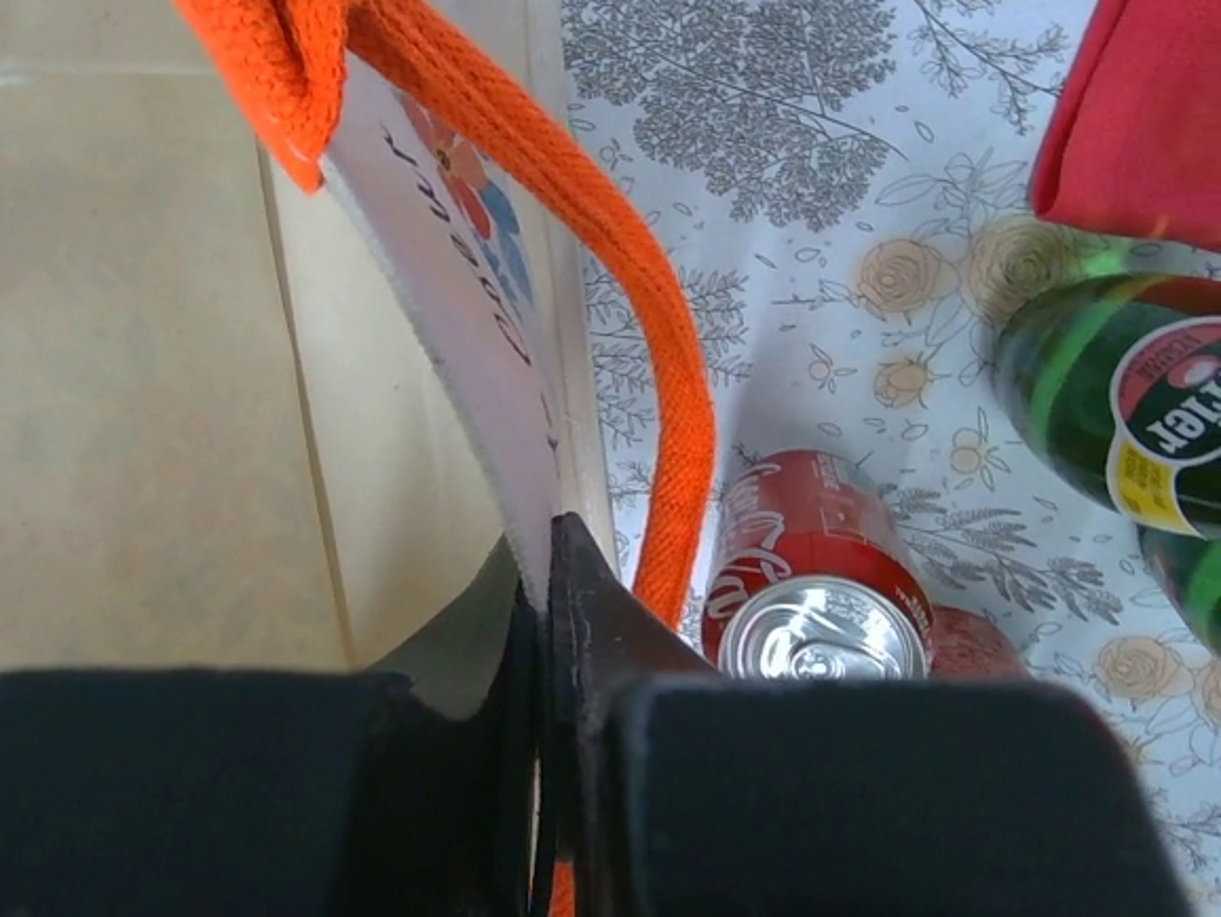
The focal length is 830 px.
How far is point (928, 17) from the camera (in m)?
0.28
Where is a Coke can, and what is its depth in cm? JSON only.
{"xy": [814, 594], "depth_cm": 22.0}
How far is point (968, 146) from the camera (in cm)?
28.8
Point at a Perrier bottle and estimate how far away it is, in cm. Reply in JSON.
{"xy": [1110, 358], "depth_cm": 21.0}
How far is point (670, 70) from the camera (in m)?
0.31
